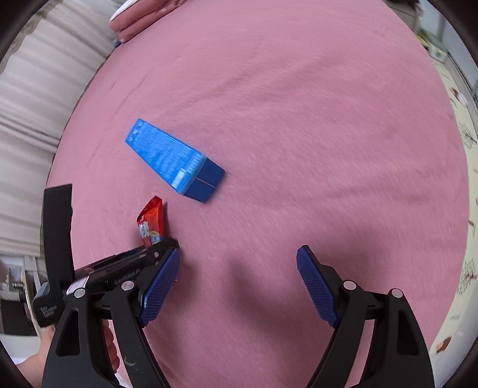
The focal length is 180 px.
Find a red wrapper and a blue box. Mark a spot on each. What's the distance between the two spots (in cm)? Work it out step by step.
Red wrapper: pixel (152, 221), depth ≈ 20.4 cm
Blue box: pixel (173, 158), depth ≈ 18.4 cm
Gap in the image plane ≈ 7.8 cm
Depth gap = 20.4 - 18.4 = 2.0 cm
Straight-line distance = √(gap in the image plane² + depth gap²) = √(7.8² + 2.0²) = 8.1 cm
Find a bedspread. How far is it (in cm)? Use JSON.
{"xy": [298, 119], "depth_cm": 18.6}
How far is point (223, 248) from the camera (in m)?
0.19
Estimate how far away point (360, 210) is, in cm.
14.7
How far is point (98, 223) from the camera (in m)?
0.31
